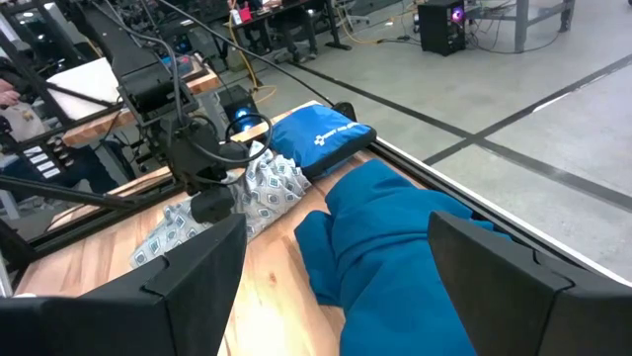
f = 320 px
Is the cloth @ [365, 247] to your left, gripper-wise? no
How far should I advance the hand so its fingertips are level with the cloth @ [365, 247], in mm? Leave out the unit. 211
